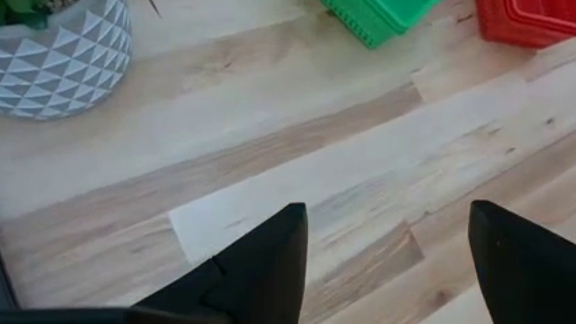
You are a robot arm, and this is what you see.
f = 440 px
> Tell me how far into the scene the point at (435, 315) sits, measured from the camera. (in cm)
38.6 cm or so.
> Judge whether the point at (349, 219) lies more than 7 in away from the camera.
yep
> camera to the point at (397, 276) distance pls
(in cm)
Its depth is about 38.9 cm.
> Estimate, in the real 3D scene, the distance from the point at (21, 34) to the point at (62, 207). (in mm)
138 mm or so.
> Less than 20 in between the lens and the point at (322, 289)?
yep
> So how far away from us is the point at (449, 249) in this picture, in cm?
About 40.8 cm.
